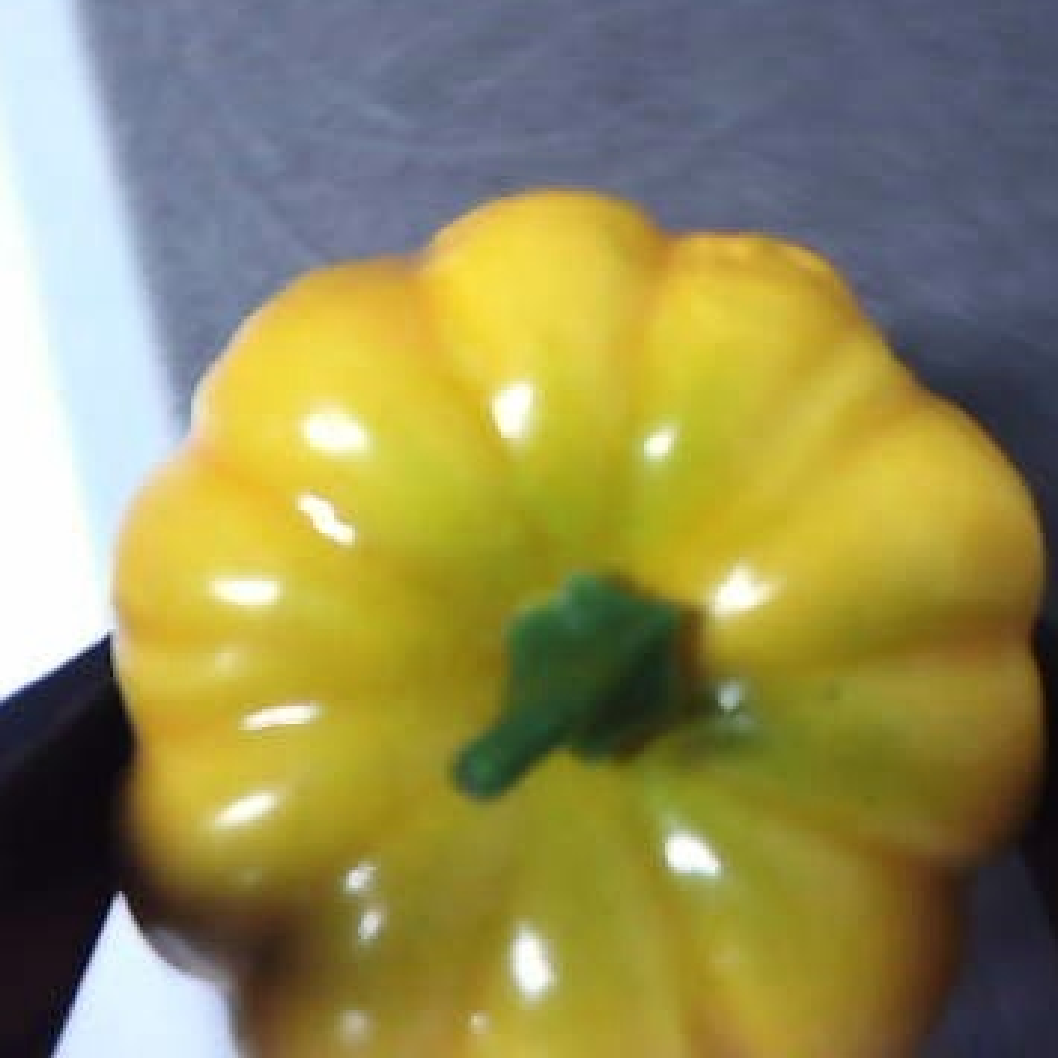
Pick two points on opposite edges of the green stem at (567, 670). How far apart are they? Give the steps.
Real size ≈ 1.0 cm
Edges: (547, 600), (593, 758)
Size in pixels = √((593 − 547)² + (758 − 600)²) = 165 px
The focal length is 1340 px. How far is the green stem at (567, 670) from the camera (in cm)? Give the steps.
Depth = focal length × real size ÷ size in pixels = 1340 × 1.0 ÷ 165 = 8.1 cm
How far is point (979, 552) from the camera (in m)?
0.094
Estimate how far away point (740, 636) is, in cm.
9.1
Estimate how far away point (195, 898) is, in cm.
8.7
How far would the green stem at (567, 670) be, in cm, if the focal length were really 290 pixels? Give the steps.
Depth = focal length × real size ÷ size in pixels = 290 × 1.0 ÷ 165 = 1.8 cm
